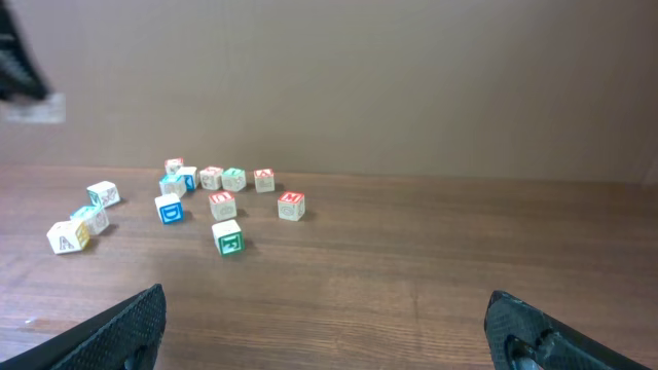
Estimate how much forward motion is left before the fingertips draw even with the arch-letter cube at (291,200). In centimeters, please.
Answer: approx. 35.5 centimeters
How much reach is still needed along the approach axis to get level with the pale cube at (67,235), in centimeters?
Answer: approx. 27.0 centimeters
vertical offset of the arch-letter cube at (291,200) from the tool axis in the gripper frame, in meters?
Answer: down: 0.150 meters
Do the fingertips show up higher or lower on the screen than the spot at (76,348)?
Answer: higher
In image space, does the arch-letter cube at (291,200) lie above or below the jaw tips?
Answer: above
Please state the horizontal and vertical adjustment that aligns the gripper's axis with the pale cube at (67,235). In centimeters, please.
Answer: left: 32.1 centimeters / down: 15.7 centimeters
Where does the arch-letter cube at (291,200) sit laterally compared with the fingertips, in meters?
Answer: left: 0.052 meters
